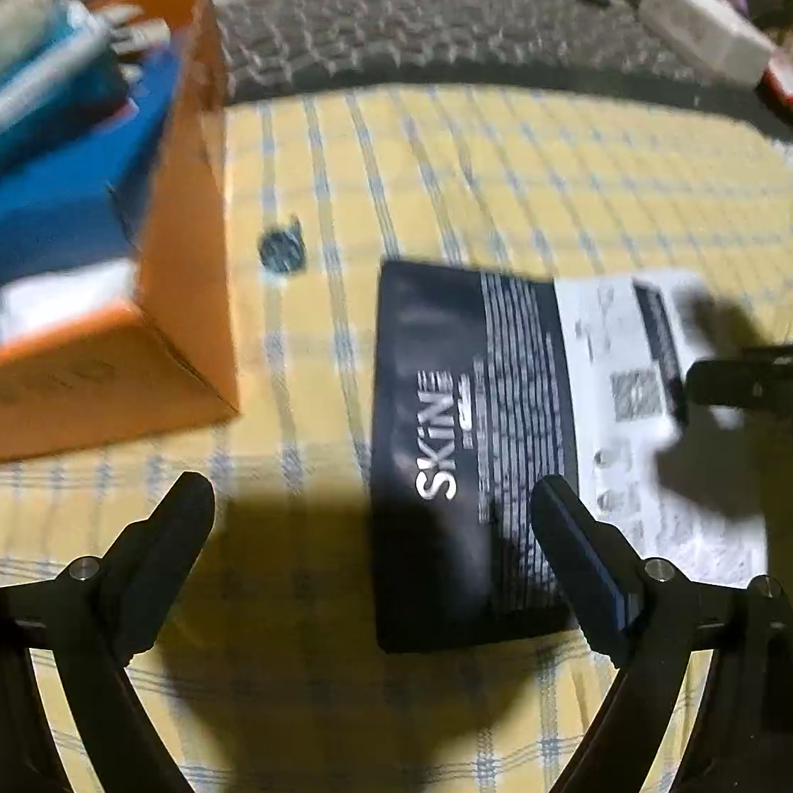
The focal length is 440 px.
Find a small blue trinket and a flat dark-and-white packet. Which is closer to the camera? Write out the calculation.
Small blue trinket: pixel (280, 248), depth ≈ 19.3 cm
Flat dark-and-white packet: pixel (480, 442), depth ≈ 16.2 cm
Compare the depths: 16.2 < 19.3
Closer to the camera: flat dark-and-white packet
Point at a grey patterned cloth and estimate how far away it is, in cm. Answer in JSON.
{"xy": [411, 37], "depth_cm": 30.3}
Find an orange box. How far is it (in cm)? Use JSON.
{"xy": [192, 300], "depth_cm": 13.3}
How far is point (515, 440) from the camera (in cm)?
16.3
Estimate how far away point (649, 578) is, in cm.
6.4
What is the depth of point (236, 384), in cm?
17.6
